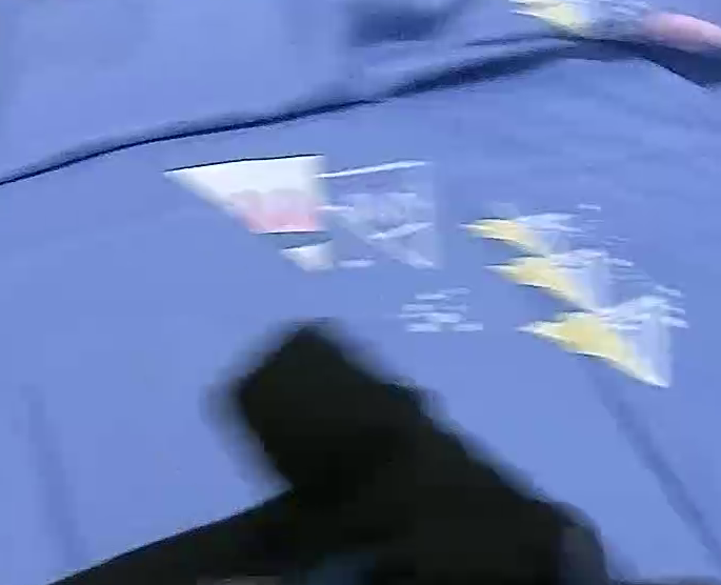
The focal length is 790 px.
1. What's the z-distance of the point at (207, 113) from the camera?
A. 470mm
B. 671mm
A
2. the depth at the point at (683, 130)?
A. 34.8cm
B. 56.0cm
B
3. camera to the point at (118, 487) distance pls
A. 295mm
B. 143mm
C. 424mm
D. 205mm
A
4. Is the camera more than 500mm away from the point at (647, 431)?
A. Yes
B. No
B
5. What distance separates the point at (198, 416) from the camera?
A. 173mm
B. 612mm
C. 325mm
C
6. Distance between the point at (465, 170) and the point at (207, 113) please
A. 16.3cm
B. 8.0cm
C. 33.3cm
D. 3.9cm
A
